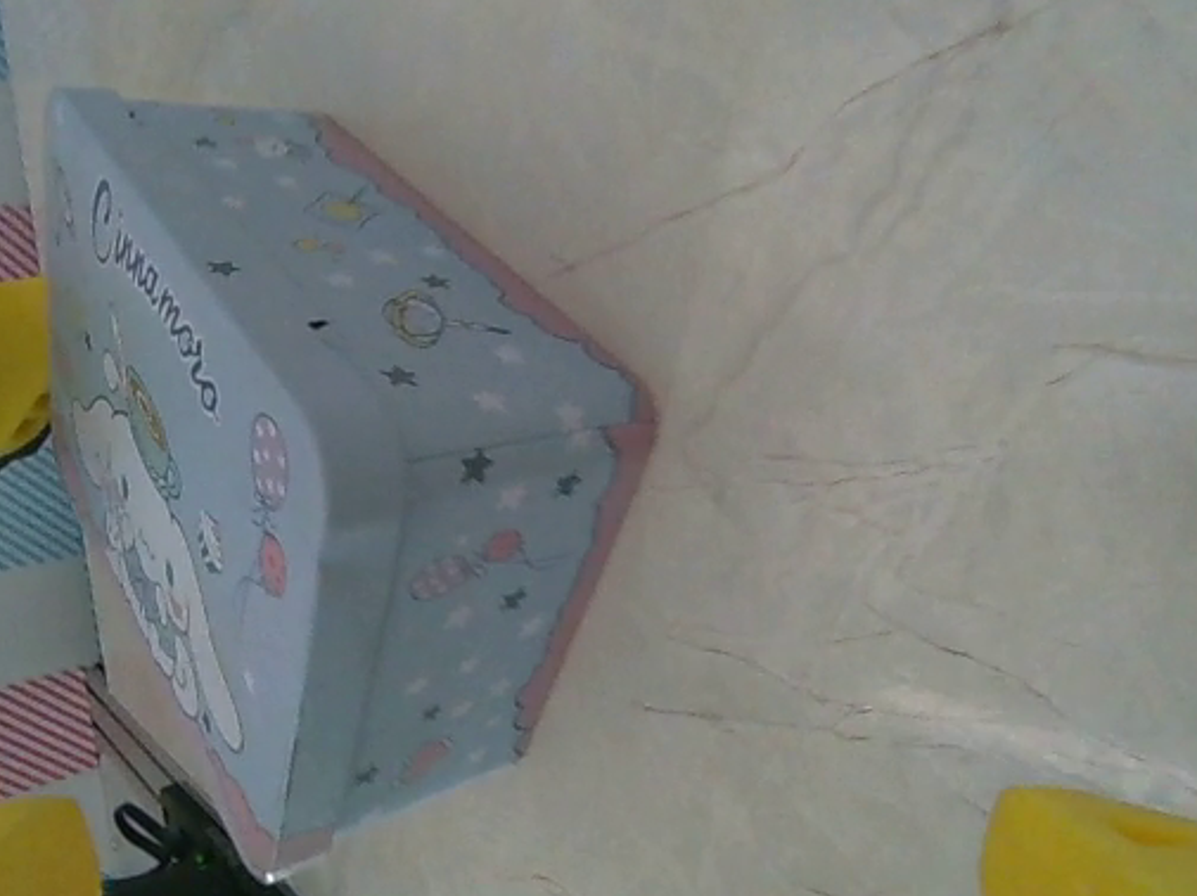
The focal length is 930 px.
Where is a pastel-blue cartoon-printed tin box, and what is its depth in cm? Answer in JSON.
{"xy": [354, 461], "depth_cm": 15.2}
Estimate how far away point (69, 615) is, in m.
0.71
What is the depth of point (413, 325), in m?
0.19
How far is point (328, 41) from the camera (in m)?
0.27
